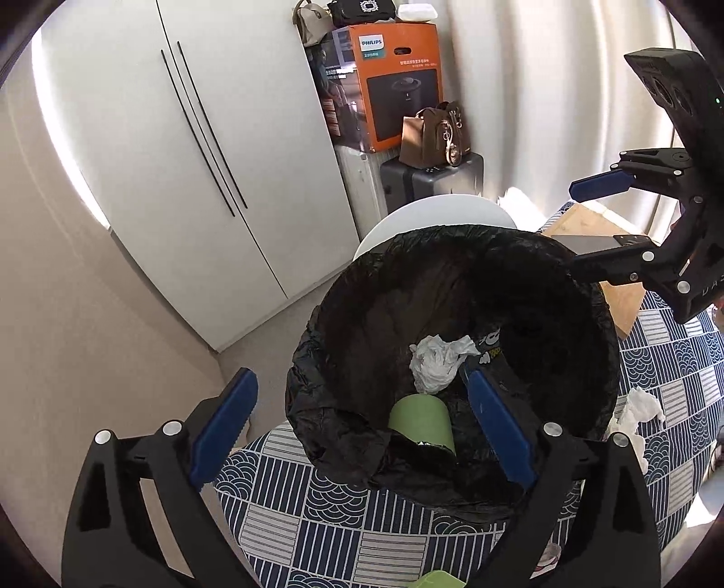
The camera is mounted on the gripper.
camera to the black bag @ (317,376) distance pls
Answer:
16.4 cm
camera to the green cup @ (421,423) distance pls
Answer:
24.0 cm
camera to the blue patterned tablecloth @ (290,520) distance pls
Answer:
24.6 cm
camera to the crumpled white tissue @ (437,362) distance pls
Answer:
27.8 cm
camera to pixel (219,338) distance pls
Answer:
132.0 cm
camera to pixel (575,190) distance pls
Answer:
15.9 cm
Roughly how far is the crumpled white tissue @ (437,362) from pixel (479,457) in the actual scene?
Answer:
11.9 cm
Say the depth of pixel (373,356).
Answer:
27.8 cm
